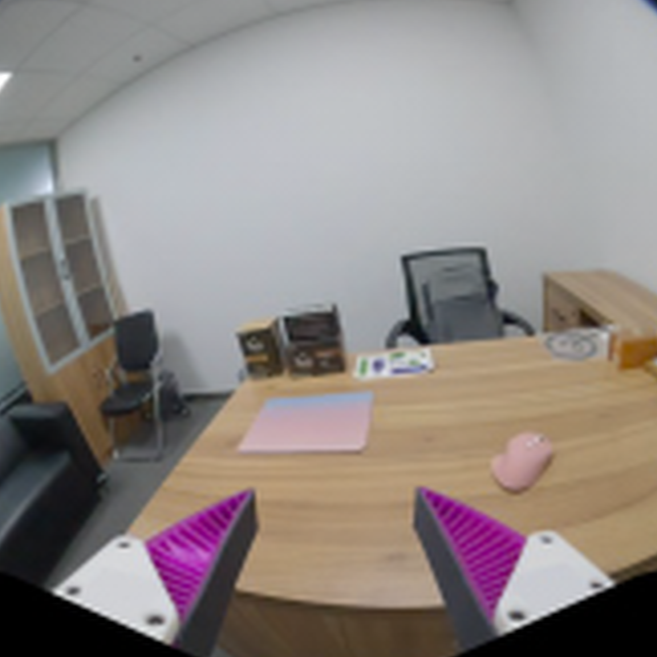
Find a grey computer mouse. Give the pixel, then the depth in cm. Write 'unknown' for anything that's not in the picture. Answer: unknown
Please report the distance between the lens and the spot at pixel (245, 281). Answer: 224.1 centimetres.
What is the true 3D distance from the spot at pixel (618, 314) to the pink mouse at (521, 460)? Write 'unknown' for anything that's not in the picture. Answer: 88.3 centimetres.
